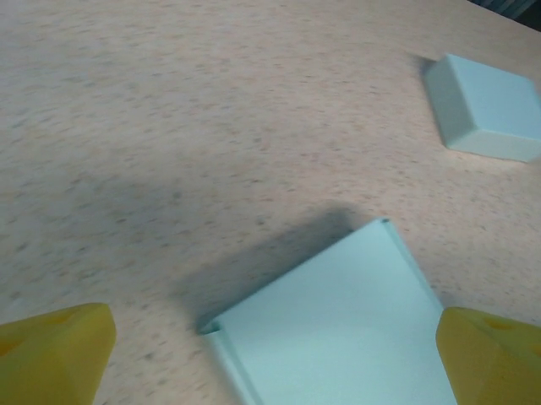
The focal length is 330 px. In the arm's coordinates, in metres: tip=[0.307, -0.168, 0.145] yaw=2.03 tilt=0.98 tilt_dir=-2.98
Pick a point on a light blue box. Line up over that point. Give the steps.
Light blue box: pixel (485, 105)
Spot straight below the gripper: (189, 341)
Error right in the picture: about 0.286 m
Error up in the picture: about 0.247 m
Picture right, in the arm's axes = (cos(yaw), sin(yaw)) = (cos(2.03), sin(2.03)) = (-0.443, 0.896)
Picture up, in the arm's axes = (-sin(yaw), cos(yaw)) = (-0.896, -0.443)
Move = error right * picture right + error up * picture up = 0.286 * (-0.443, 0.896) + 0.247 * (-0.896, -0.443) = (-0.348, 0.147) m
New position = tip + move = (0.307, -0.168) + (-0.348, 0.147) = (-0.041, -0.021) m
Distance to move = sqrt((-0.348)^2 + 0.147^2) = 0.378 m
Lined up before the move (within 0.02 m)? 0.378 >= 0.02, so no
